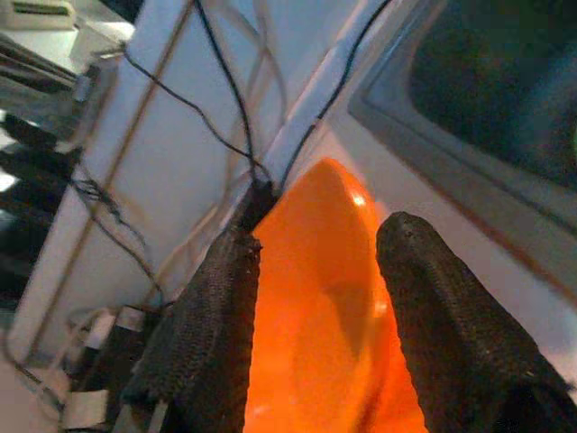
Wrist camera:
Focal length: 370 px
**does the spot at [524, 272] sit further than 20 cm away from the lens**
No.

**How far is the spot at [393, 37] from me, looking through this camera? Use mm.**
Estimated at 390 mm.

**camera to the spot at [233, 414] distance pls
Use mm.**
About 70 mm.

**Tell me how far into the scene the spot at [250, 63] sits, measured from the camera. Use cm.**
Roughly 43.6 cm.

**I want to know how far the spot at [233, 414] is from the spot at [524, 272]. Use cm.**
Roughly 15.2 cm.

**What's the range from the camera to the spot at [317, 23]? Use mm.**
I'd say 430 mm.

